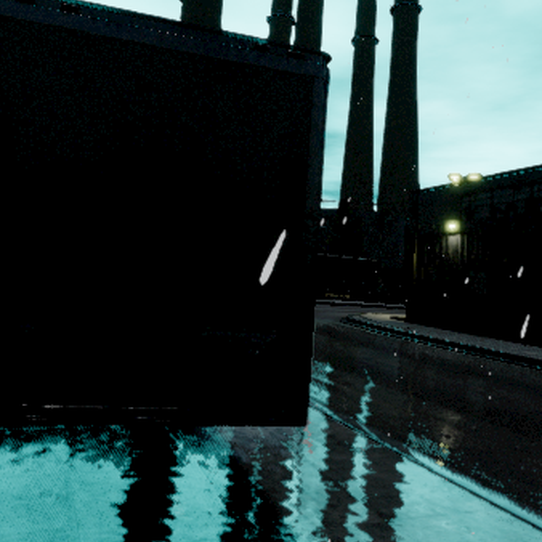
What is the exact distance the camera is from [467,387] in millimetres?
13303

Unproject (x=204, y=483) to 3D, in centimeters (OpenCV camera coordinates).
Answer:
(-64, 191, 507)

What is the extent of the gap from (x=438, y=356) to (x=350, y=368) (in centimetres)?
573

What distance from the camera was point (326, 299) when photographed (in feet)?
197

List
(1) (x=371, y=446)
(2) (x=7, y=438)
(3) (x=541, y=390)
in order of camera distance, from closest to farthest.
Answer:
(2) (x=7, y=438)
(1) (x=371, y=446)
(3) (x=541, y=390)

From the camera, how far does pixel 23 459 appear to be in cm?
512

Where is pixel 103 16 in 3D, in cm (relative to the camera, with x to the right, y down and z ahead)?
(-122, -185, 341)

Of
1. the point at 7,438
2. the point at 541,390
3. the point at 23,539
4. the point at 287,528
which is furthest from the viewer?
the point at 541,390

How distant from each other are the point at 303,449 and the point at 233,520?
6.73ft

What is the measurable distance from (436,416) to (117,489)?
6804 millimetres

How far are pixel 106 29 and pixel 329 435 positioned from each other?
558 cm

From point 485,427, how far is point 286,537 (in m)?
6.34

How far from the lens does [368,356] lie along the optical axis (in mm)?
17035

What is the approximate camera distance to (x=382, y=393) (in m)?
11.5

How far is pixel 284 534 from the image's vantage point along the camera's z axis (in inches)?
169

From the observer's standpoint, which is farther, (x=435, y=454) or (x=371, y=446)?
(x=435, y=454)

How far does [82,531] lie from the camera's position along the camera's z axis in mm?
3958

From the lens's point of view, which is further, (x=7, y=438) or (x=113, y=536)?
(x=7, y=438)

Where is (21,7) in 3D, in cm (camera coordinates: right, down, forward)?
(-172, -182, 318)

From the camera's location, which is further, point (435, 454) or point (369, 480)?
point (435, 454)

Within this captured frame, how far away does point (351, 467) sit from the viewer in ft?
19.5

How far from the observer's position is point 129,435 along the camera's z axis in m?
6.16

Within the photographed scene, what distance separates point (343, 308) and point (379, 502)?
42.7m
